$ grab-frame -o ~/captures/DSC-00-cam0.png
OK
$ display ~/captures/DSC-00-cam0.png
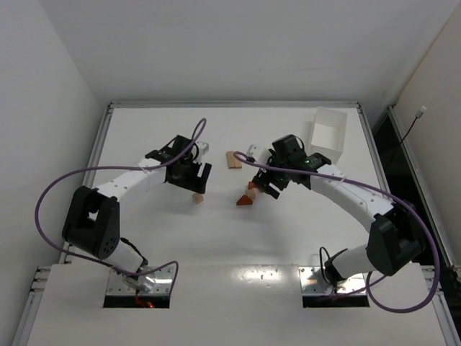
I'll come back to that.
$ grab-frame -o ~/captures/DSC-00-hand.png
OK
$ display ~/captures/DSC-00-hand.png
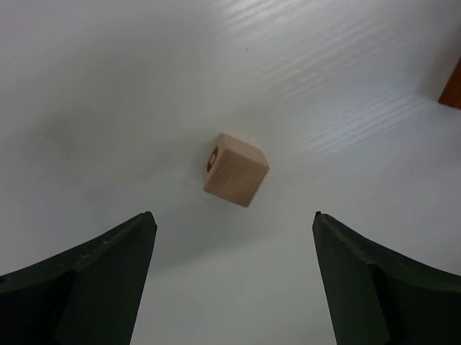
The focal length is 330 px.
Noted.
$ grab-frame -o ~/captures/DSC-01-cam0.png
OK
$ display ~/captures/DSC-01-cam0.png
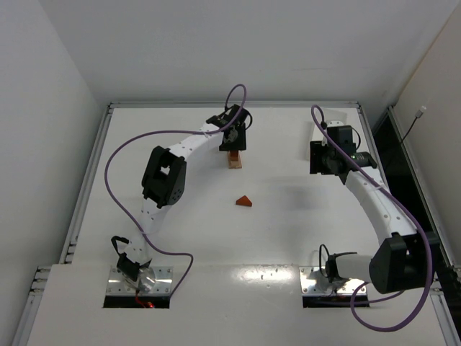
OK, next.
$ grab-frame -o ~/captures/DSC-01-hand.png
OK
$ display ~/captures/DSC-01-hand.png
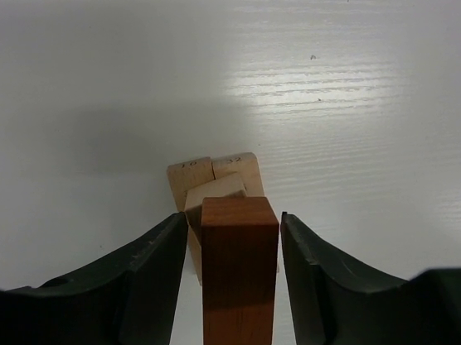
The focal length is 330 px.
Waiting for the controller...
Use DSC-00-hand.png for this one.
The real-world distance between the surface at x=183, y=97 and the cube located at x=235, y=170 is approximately 54 millimetres.
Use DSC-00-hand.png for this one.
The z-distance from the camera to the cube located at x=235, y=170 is 190 millimetres.
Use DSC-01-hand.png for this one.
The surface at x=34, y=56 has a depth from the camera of 168 millimetres.
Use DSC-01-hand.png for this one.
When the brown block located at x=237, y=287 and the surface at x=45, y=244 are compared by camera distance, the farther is the surface at x=45, y=244.
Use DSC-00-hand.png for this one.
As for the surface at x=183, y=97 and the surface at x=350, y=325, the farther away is the surface at x=183, y=97.
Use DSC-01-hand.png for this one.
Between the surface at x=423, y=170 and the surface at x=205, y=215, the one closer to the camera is the surface at x=205, y=215.
